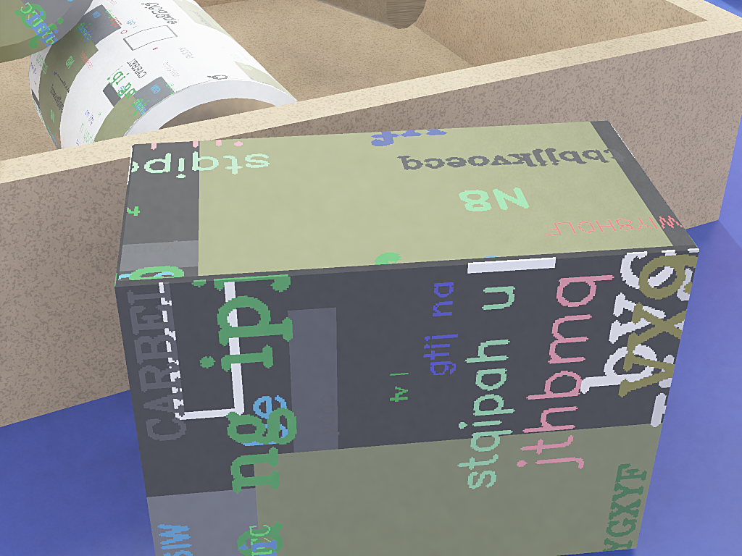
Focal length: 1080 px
the box at pixel [399, 340] range from camera: 22.1 cm
Distance (the box at pixel [399, 340], pixel [41, 3]): 18.7 cm
pixel [53, 407] depth estimate: 30.8 cm
farther-by pixel [33, 72] vs pixel [214, 544]: 13.7 cm
camera-to-pixel [554, 399] distance: 23.5 cm
distant one of pixel [41, 3], pixel [382, 345]: pixel [41, 3]
